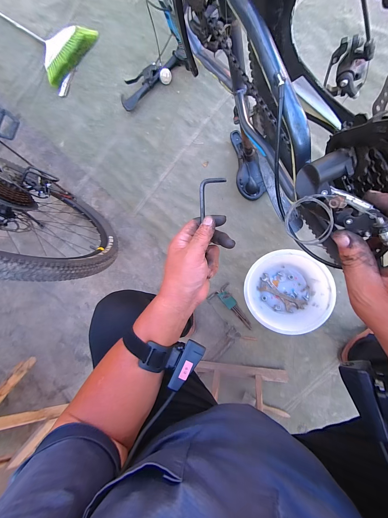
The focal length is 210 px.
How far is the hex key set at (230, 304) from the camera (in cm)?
73.9
